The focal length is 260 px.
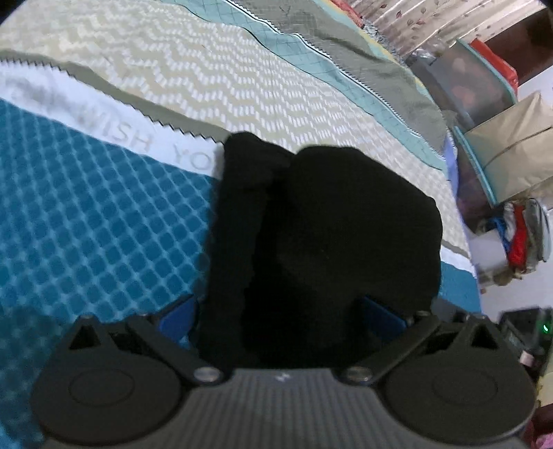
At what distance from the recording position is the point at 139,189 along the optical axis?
143 millimetres

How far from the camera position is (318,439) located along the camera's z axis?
1.52 inches

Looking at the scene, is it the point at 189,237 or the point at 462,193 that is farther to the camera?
the point at 462,193

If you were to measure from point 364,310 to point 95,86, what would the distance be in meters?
0.245

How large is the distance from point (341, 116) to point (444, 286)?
0.333 meters

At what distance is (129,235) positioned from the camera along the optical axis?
0.422ft

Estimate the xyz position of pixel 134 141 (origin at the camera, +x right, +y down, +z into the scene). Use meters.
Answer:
(-0.105, -0.068, 0.152)

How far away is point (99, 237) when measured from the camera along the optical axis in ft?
0.381

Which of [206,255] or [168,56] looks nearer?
[206,255]

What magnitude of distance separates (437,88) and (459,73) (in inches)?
6.82

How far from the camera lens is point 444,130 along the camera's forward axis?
0.702 m

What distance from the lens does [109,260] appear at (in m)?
0.116

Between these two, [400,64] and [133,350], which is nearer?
[133,350]

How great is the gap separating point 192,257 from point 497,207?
0.951m

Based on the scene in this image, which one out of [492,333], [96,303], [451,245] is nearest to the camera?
[492,333]

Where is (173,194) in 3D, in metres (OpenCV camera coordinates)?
(-0.072, -0.028, 0.158)

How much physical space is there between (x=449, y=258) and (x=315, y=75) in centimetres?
44.6

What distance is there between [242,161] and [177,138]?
0.194 ft

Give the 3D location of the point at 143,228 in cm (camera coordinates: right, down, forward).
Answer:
(-8.2, -0.5, 13.6)

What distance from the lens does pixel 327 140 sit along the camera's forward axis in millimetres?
320

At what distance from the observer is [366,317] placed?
0.427 ft

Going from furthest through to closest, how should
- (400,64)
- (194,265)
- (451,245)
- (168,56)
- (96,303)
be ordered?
(400,64)
(451,245)
(168,56)
(194,265)
(96,303)

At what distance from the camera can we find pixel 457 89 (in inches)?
33.44
